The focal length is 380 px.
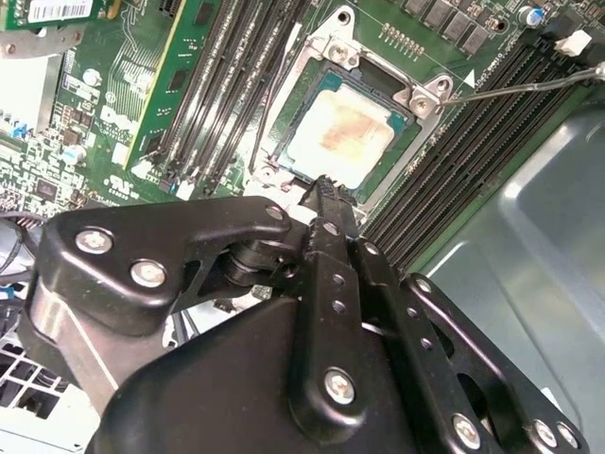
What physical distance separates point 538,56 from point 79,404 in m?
0.31

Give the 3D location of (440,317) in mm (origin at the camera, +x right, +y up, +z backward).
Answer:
(41, -27, -109)

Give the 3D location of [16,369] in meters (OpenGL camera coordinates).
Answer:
(-0.172, -0.087, -0.225)

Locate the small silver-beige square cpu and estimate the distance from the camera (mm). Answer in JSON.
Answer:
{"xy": [340, 131], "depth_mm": 184}

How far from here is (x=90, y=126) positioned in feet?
0.64

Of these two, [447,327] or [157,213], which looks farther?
[447,327]

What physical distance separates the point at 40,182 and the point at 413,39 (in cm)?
21.5

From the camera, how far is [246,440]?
0.175ft

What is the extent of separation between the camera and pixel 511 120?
0.18 metres

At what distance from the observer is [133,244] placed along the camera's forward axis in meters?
0.07

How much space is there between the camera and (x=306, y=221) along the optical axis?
0.13m

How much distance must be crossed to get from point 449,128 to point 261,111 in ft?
0.31

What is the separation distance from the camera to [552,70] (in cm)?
16.8

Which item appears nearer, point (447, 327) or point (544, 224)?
point (447, 327)

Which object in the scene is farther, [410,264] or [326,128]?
[410,264]

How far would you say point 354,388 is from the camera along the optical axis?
63 millimetres

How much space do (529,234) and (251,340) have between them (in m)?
0.16

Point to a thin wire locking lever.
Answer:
(529, 84)

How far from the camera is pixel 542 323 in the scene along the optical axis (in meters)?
0.15
